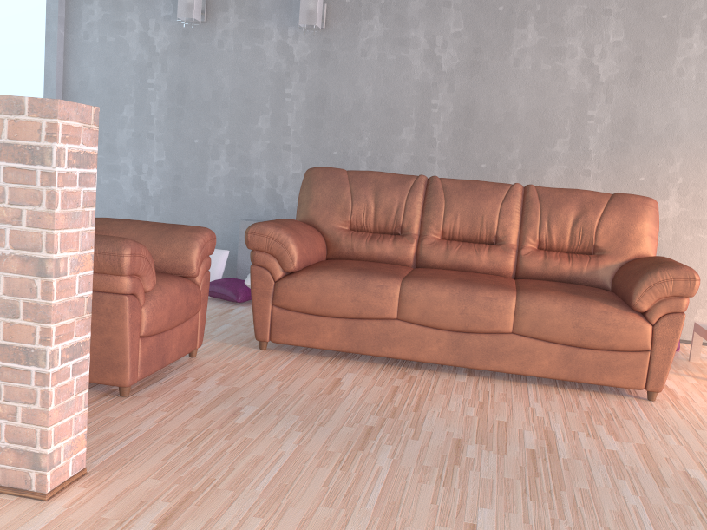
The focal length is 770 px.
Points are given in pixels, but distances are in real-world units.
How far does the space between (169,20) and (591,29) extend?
2963 mm

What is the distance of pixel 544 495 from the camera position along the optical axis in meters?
2.38

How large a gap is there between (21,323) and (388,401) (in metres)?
1.65

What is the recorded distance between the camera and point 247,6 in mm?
5529

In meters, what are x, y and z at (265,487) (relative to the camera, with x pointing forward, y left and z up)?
(2.27, 0.26, -0.66)

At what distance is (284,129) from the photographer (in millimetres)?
5570

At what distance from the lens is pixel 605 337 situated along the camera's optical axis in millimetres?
3574

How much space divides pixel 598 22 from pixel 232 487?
4135mm

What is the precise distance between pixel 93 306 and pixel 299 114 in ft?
9.77

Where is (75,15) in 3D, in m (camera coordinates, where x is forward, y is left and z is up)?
(5.78, 2.07, 1.85)

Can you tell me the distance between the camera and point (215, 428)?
272 centimetres

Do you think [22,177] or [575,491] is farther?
[575,491]

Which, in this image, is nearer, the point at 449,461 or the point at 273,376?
the point at 449,461

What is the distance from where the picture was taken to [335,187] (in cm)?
453

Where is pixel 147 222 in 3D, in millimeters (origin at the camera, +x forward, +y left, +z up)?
(3681, 979, 202)

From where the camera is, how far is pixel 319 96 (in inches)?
217

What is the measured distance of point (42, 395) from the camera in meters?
2.03

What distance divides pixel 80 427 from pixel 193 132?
381 cm

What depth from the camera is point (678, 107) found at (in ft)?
16.6

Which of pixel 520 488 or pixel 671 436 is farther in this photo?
pixel 671 436

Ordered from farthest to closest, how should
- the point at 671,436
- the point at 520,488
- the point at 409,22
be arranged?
1. the point at 409,22
2. the point at 671,436
3. the point at 520,488

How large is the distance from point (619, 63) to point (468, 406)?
116 inches

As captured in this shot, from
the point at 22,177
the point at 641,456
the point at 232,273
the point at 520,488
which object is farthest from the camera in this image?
the point at 232,273
